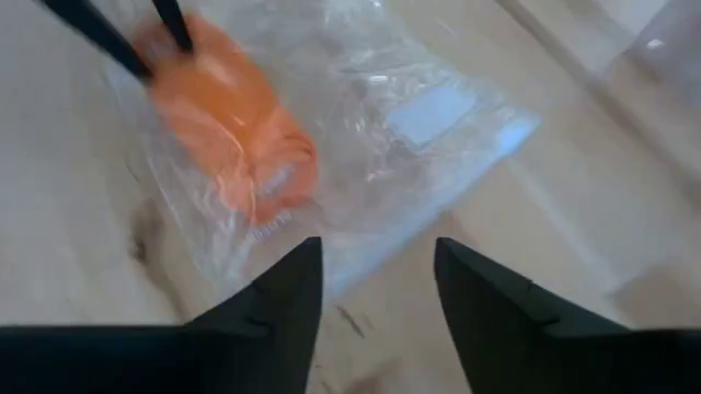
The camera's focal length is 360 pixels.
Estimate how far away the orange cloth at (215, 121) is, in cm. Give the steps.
Actual size ≈ 4.6 cm
Edges: (183, 144), (267, 84)
Size in the image = sqrt((267 - 183)^2 + (144 - 84)^2) = 103 px
Depth = focal length * actual size / size in the image = 360 * 4.6 / 103 = 16.1 cm
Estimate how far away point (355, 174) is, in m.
0.18
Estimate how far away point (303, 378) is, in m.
0.08
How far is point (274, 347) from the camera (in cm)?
5.7
